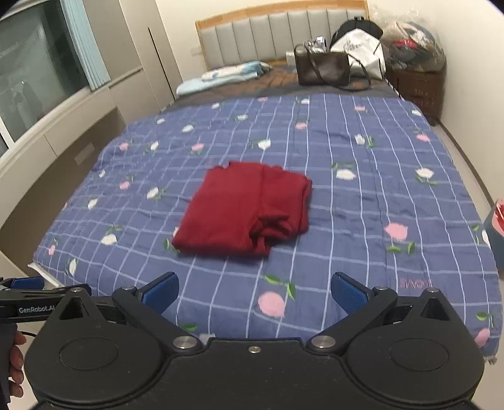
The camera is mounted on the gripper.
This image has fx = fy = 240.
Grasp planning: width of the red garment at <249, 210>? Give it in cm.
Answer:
Something like 26.8 centimeters.
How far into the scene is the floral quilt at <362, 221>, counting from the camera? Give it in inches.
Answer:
Close to 17.9 inches.
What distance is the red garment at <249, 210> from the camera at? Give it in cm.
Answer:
I'd say 47.5 centimeters.
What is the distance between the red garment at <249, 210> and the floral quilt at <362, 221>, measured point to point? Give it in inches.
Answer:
Approximately 9.3 inches.
